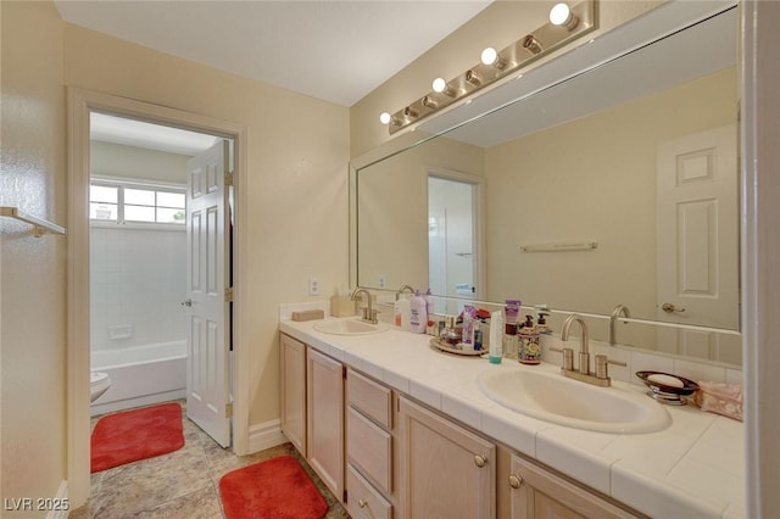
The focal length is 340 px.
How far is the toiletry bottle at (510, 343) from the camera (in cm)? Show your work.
Endpoints: (510, 324), (510, 358)
Real size: about 13.7 cm
Size in the image = 358 - 324 = 34 px
Depth = focal length * real size / size in the image = 340 * 13.7 / 34 = 137.0 cm
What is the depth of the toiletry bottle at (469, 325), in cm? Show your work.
Endpoints: (469, 305), (468, 350)
Real size: about 20.1 cm
Size in the image = sqrt((469 - 468)^2 + (350 - 305)^2) = 45 px
Depth = focal length * real size / size in the image = 340 * 20.1 / 45 = 151.9 cm
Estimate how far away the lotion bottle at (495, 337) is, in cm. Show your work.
Endpoints: (497, 310), (495, 364)
Real size: about 21.1 cm
Size in the image = sqrt((497 - 495)^2 + (364 - 310)^2) = 54 px
Depth = focal length * real size / size in the image = 340 * 21.1 / 54 = 132.9 cm
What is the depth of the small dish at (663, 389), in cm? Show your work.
Endpoints: (636, 375), (699, 390)
Real size: about 18.2 cm
Size in the image = sqrt((699 - 636)^2 + (390 - 375)^2) = 65 px
Depth = focal length * real size / size in the image = 340 * 18.2 / 65 = 95.2 cm
